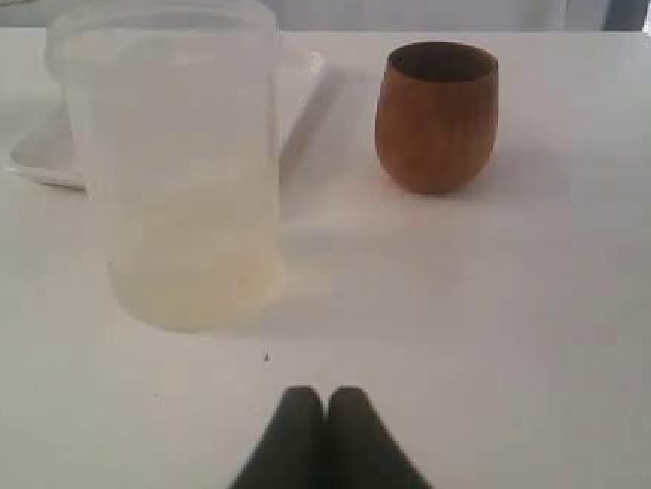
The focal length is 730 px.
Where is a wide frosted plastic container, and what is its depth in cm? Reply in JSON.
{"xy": [164, 75], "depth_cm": 28.1}
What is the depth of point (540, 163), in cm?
50.5
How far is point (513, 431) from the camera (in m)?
0.318
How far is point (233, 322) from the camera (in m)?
0.377
